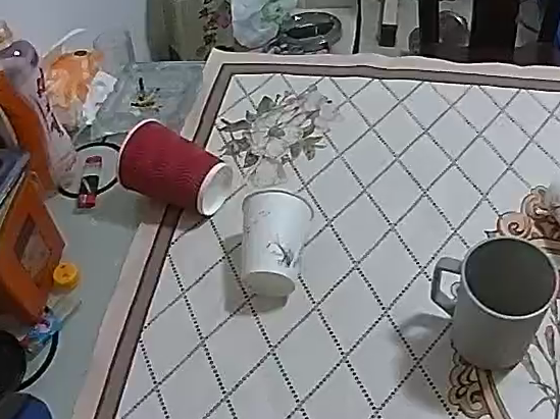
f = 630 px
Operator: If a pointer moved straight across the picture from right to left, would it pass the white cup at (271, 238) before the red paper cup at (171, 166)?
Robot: Yes.
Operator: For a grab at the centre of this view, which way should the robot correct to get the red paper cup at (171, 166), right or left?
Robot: Left.
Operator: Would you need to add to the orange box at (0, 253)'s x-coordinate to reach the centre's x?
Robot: Yes.
